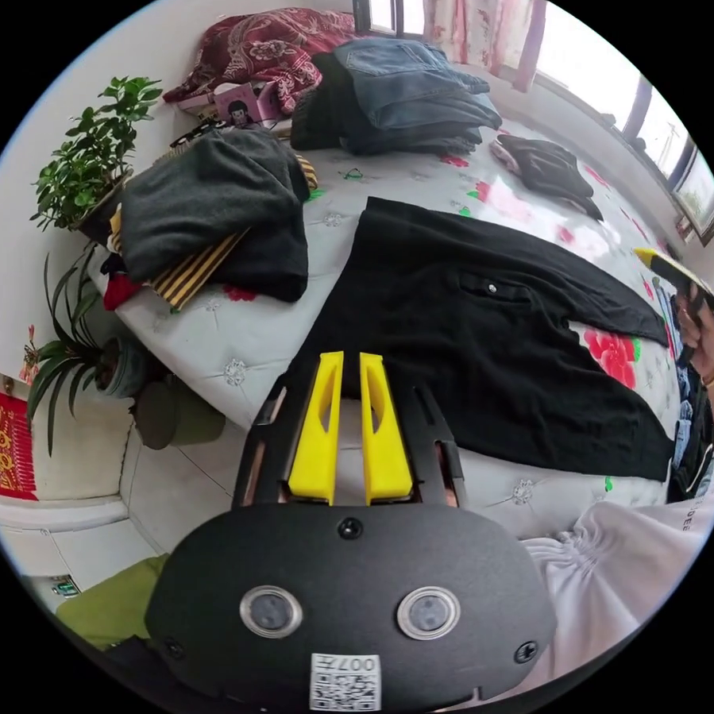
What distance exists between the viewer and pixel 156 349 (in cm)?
27.5

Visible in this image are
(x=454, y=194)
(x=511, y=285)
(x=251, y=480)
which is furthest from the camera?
(x=454, y=194)

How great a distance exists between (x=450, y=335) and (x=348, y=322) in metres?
0.118

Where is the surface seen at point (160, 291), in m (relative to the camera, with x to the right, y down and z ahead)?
(-0.266, -0.089, 0.225)

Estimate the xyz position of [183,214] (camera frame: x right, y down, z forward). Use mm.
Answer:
(-215, -177, 192)

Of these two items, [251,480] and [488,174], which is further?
[488,174]

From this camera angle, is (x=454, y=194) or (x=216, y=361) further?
(x=454, y=194)

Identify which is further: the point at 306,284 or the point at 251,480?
the point at 306,284

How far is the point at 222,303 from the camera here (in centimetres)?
27.5

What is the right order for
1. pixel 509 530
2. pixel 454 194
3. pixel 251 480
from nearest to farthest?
pixel 251 480, pixel 509 530, pixel 454 194

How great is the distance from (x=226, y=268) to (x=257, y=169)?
145 millimetres

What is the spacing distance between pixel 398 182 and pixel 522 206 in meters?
0.286

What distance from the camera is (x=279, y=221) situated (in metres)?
0.277

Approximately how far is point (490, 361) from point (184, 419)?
104.5 centimetres

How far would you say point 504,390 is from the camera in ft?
0.724

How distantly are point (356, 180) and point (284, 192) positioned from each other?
0.193 metres

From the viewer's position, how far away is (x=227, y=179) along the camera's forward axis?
8.17 inches

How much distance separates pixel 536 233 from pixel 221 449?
55.85 inches

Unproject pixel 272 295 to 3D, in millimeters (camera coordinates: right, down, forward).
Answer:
(-108, -79, 270)

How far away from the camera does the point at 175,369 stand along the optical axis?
26.7 centimetres

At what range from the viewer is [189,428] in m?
0.772

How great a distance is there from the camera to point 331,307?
0.860 ft

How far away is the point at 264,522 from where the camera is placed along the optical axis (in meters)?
0.046
